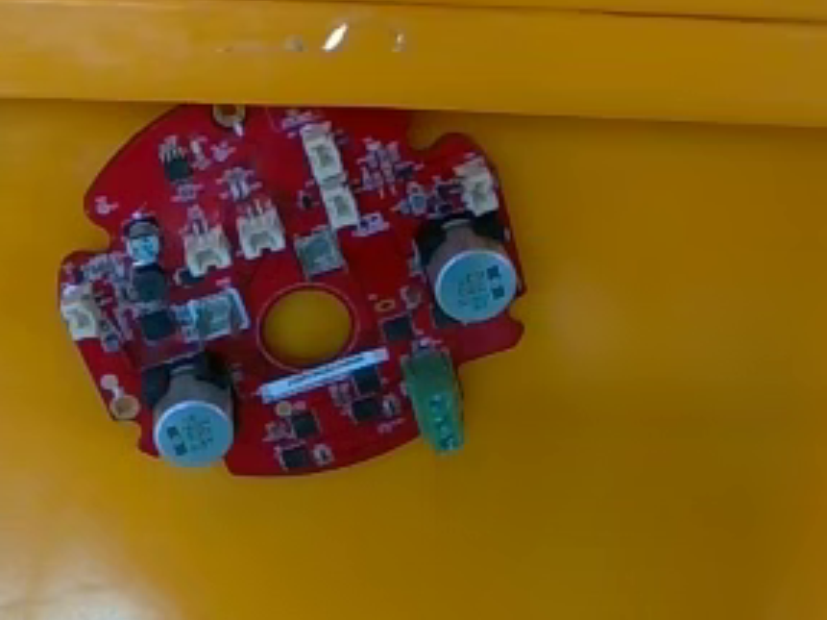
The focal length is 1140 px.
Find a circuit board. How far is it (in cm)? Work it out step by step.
Pixel: (197, 229)
Endpoints: (61, 285), (510, 297)
Size in the image = √((510 − 61)² + (297 − 285)²) = 449 px
Actual size ≈ 8.8 cm
Depth = focal length × actual size / size in the image = 1140 × 8.8 / 449 = 22.3 cm
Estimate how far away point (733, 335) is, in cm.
25.1
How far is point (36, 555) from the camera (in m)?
0.26
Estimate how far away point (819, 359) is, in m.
0.25
